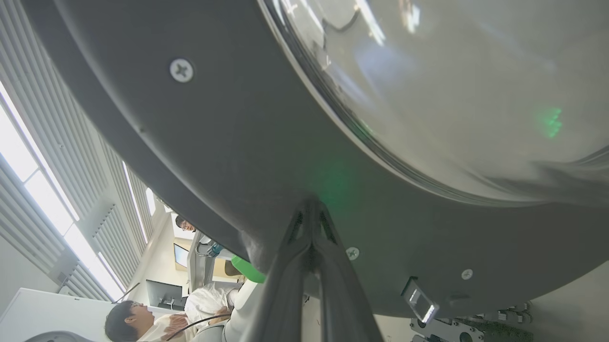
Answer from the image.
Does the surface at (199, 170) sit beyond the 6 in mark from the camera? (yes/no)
no
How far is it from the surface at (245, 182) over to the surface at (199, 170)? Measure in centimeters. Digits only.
2.0
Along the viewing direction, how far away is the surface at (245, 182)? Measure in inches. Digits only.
4.1
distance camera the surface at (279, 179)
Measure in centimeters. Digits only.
10.7
